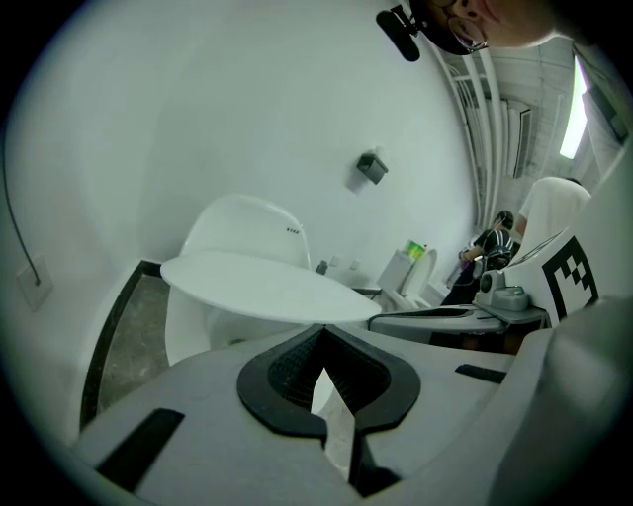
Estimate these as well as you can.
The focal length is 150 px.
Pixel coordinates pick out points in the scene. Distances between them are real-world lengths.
What is the distance between point (435, 255) and point (421, 199), measured point to point?
Answer:
25.5 inches.
depth of point (304, 132)
Answer:
24.5 inches.
Tell which is farther away: point (435, 255) or point (396, 329).
Answer:
Point (435, 255).
distance from camera to point (251, 175)?
Answer:
24.6 inches.
Looking from the camera, how much further away is point (421, 199) than point (414, 279)?
Answer:
11.5 inches.
